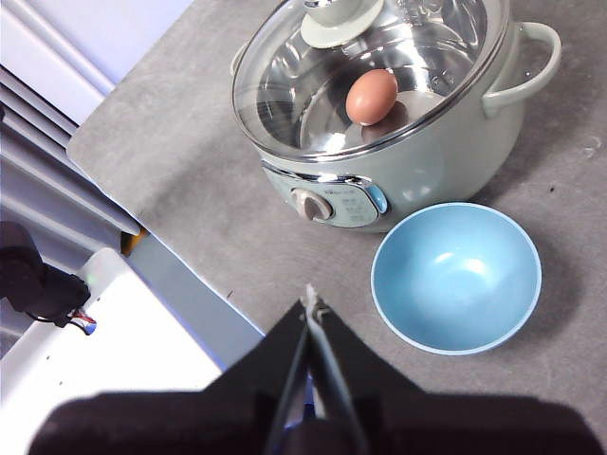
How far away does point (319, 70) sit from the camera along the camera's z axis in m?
0.442

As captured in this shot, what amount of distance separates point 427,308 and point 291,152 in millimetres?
172

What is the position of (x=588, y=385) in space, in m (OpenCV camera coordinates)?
(0.192, 0.110, 0.296)

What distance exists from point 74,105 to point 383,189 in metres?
1.313

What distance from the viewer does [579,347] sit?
30.9 cm

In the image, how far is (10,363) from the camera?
564 millimetres

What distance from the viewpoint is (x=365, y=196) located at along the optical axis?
0.337 meters

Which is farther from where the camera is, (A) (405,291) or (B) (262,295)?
(B) (262,295)

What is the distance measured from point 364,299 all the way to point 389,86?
197 mm

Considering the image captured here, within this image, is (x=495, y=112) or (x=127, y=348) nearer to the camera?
(x=495, y=112)

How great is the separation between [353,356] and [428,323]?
274mm

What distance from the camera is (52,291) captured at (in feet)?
1.661

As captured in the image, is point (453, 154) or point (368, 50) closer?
point (453, 154)

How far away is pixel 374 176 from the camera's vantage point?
1.064ft

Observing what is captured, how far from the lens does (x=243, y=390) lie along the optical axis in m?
0.079

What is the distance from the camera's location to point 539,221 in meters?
0.365

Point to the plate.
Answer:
(455, 277)

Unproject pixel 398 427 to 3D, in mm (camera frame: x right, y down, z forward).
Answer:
(11, 25, 53)
